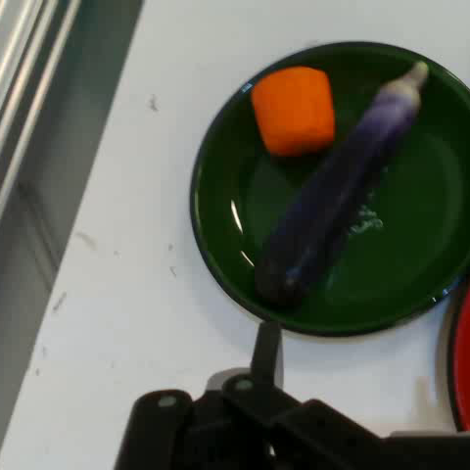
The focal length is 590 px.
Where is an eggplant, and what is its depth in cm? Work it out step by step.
Location: (306, 240)
Opposite edges: (267, 300), (424, 64)
Size in pixels = √((424 - 267)² + (300 - 64)²) = 283 px
True size ≈ 20.2 cm
Depth = focal length × true size / size in pixels = 590 × 20.2 / 283 = 42.1 cm
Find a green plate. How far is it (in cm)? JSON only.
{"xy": [422, 232], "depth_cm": 42.5}
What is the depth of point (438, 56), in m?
0.47
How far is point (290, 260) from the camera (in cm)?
39.9
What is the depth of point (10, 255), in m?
0.75
